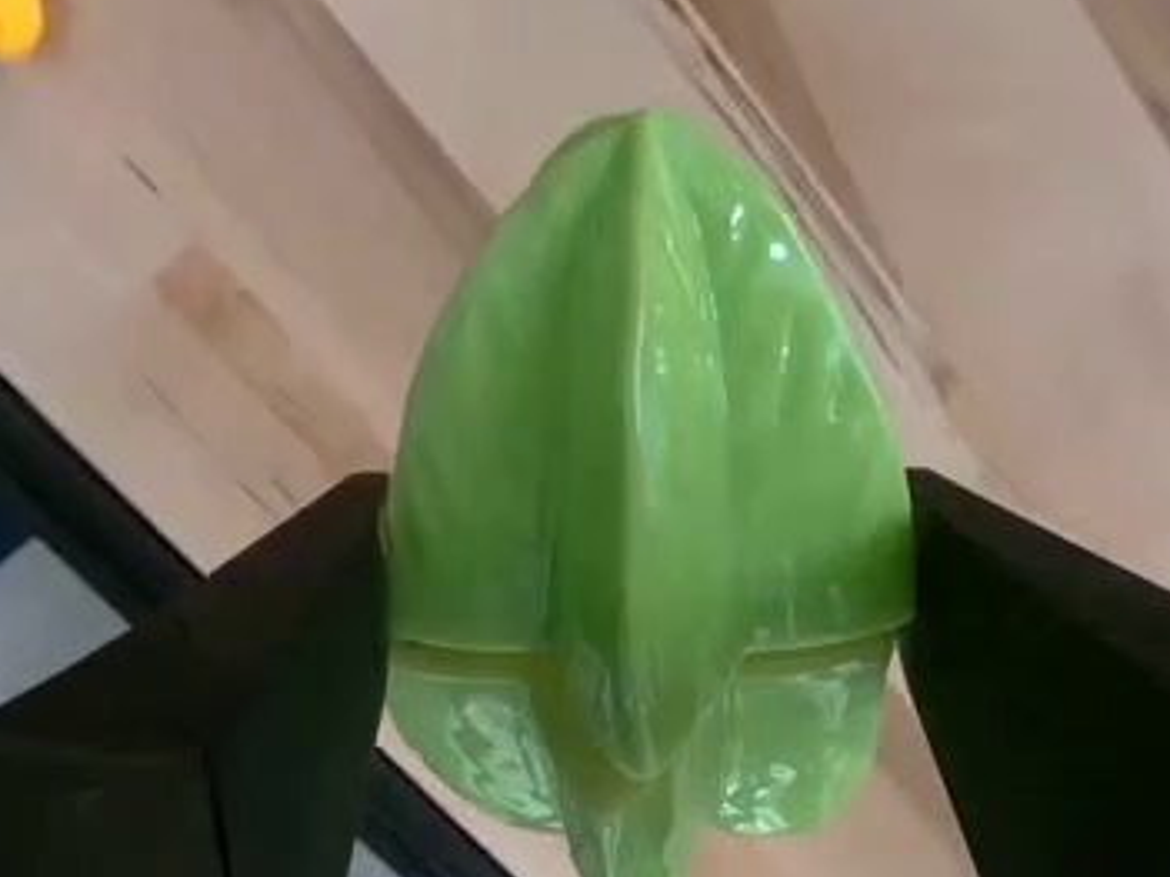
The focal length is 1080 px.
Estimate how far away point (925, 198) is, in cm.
17.5
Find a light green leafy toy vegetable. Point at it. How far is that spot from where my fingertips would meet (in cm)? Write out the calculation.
Where the fingertips would meet: pixel (656, 519), depth ≈ 10.9 cm
Light green leafy toy vegetable: pixel (651, 538), depth ≈ 8.6 cm
Forward = object depth - fingertip depth = 8.6 - 10.9 = -2.3 cm
Right of the fingertips ≈ -0.3 cm
Down from the fingertips ≈ -0.2 cm
Straight-line distance = sqrt(forward^2 + right^2 + down^2) = sqrt((-2.3)^2 + (-0.3)^2 + (-0.2)^2) = 2.3 cm
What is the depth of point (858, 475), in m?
0.09
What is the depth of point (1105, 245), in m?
0.17
